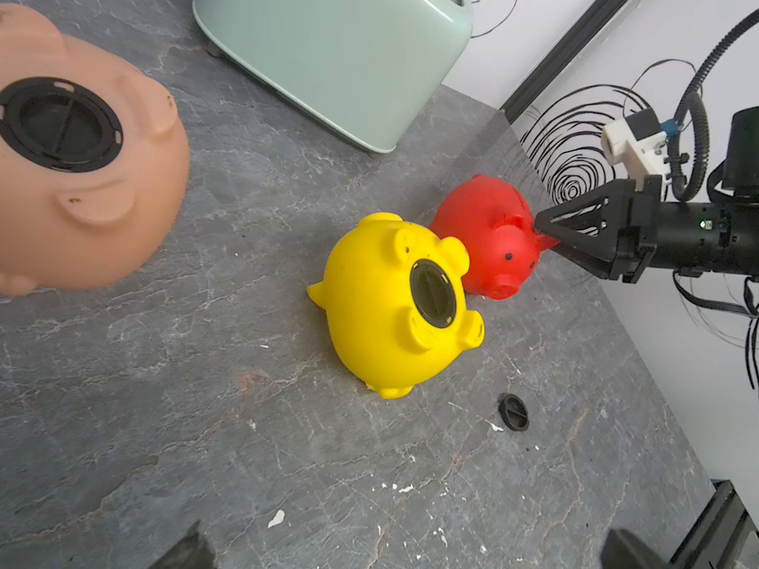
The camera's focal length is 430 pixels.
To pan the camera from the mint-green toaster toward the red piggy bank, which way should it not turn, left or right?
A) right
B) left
B)
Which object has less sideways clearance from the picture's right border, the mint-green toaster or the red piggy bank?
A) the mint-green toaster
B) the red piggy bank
B)
